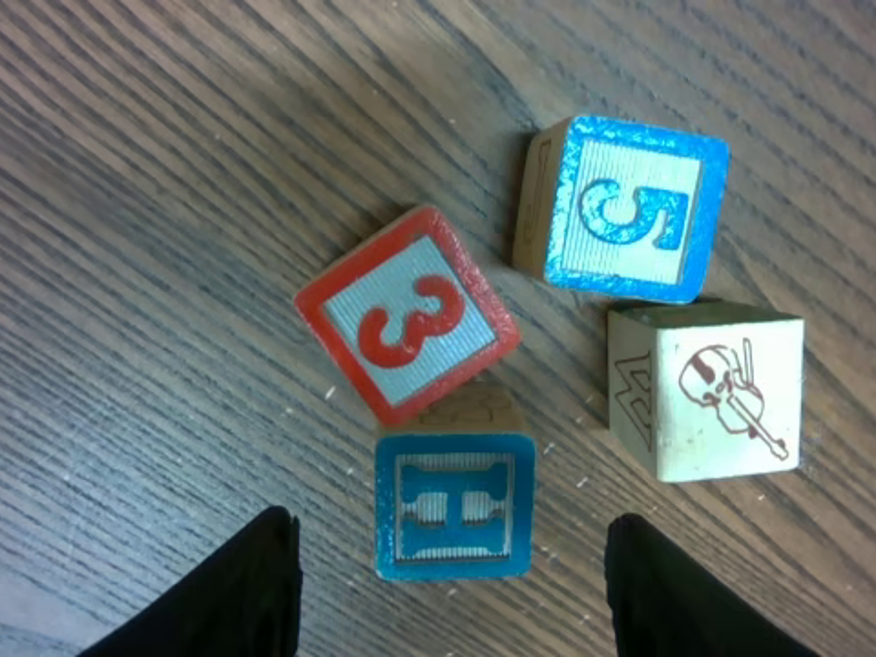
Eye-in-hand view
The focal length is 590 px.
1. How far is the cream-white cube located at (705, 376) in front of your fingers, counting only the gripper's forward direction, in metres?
approximately 0.026m
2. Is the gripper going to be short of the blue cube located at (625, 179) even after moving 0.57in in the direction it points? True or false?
true
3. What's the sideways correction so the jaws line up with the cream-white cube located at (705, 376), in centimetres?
4.5cm to the right
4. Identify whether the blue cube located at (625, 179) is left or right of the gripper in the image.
right
